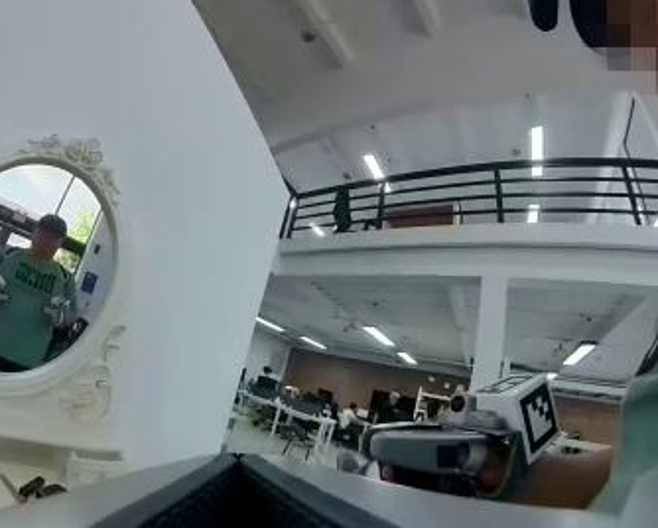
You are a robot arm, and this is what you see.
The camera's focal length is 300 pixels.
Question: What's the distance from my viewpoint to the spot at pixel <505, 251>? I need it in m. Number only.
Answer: 2.671

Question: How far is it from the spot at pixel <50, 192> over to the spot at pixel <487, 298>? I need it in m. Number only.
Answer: 2.896

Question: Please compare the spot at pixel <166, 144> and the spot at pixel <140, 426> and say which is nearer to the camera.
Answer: spot at pixel <140, 426>

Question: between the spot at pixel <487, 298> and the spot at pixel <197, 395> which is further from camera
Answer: spot at pixel <487, 298>

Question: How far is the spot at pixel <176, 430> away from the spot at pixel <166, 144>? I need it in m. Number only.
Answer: 1.006

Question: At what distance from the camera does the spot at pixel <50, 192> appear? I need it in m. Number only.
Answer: 0.565

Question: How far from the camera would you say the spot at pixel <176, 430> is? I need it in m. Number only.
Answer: 0.845

